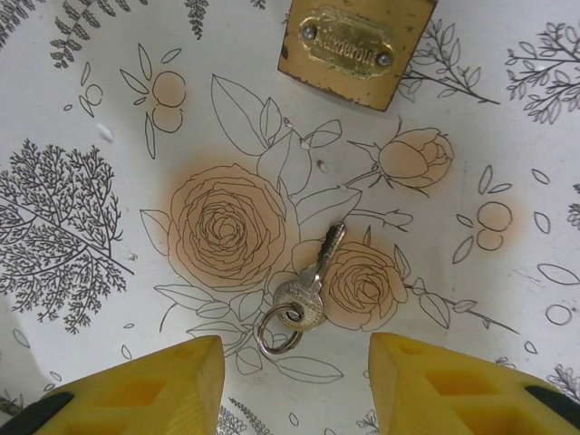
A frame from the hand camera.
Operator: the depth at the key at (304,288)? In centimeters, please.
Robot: approx. 10.5cm
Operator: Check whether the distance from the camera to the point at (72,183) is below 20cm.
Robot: yes
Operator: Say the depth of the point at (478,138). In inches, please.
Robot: approx. 3.6in
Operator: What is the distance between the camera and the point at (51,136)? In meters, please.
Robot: approx. 0.110m
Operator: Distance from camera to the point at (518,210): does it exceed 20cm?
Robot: no
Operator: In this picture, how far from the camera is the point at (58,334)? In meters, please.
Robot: approx. 0.121m
